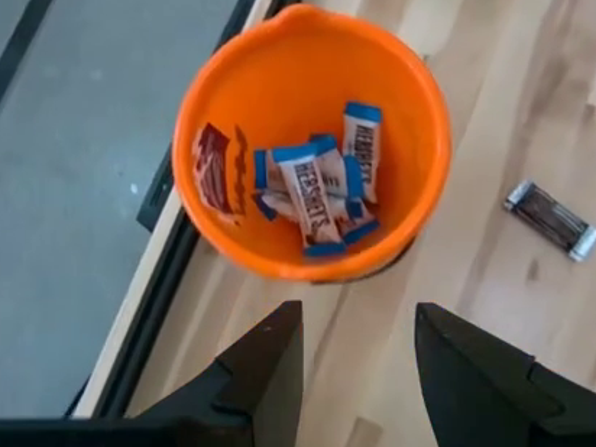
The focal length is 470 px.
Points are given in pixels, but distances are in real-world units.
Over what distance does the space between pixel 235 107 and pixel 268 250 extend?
0.106m

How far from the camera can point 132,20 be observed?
57.87 inches

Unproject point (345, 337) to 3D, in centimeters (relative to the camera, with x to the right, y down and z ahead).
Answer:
(4.0, 9.7, 39.2)

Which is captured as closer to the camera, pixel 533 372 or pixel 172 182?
pixel 533 372

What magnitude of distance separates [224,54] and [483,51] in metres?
0.249

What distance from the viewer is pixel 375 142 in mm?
369

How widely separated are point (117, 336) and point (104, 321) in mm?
993

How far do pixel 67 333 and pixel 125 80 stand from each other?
75.6 centimetres

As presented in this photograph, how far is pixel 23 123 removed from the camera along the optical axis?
146.5 cm

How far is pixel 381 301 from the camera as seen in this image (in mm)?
393

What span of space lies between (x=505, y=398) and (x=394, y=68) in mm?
271

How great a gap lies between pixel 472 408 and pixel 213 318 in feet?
1.172

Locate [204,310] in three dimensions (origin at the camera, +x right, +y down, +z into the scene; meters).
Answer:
(-0.082, 0.077, 0.414)

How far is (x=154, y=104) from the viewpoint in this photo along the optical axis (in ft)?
4.617

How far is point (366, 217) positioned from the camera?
15.07 inches

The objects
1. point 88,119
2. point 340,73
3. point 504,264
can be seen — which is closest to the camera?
point 340,73

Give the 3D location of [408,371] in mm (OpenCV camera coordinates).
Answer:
(92, 122, 380)

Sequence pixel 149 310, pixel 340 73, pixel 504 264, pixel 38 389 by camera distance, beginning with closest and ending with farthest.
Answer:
pixel 340 73 → pixel 504 264 → pixel 149 310 → pixel 38 389

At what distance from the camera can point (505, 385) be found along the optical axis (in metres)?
0.065

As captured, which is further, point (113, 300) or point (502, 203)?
point (113, 300)

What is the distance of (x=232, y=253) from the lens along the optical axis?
0.280 m

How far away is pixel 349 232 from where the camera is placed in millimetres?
378

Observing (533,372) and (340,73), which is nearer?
(533,372)
